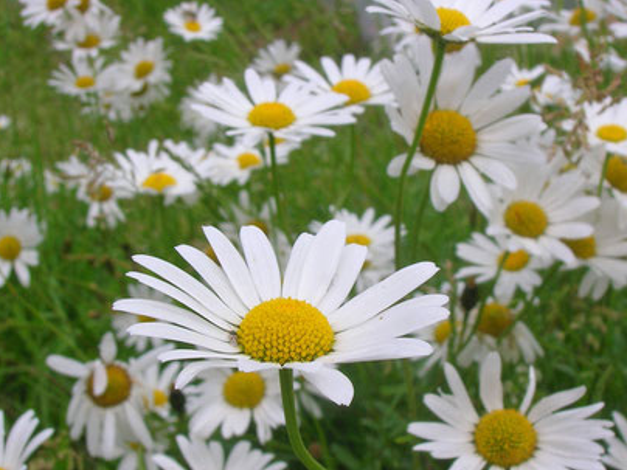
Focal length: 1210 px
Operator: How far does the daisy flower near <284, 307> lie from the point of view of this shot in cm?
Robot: 23.1 cm
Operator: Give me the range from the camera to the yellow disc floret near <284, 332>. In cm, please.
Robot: 22.2 cm
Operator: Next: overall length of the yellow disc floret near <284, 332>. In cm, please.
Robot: 1.8 cm
